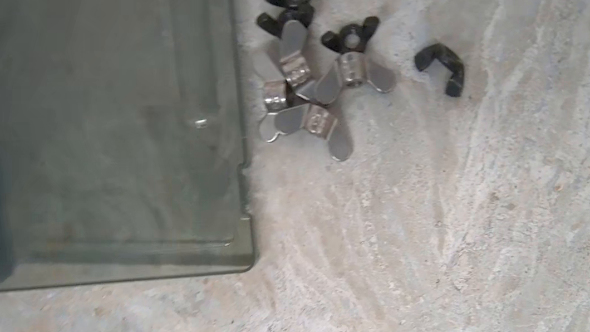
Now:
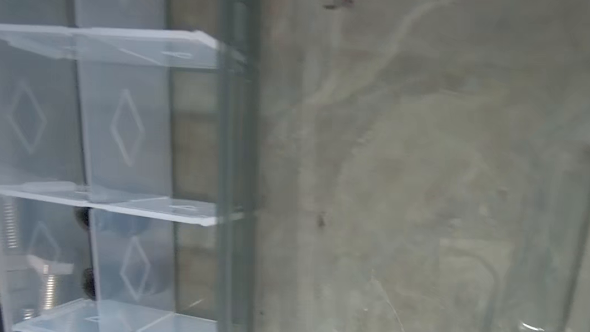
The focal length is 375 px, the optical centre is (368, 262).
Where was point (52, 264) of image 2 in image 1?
out of view
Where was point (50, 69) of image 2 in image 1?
out of view
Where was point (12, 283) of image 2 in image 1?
out of view
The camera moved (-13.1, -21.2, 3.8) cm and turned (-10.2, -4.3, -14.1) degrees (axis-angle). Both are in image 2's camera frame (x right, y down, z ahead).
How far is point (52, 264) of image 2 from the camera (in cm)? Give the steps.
In image 1: out of view, so can't triangulate
Depth ≈ 24.2 cm
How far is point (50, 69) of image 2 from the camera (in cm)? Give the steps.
In image 1: out of view, so can't triangulate
Depth ≈ 22.1 cm
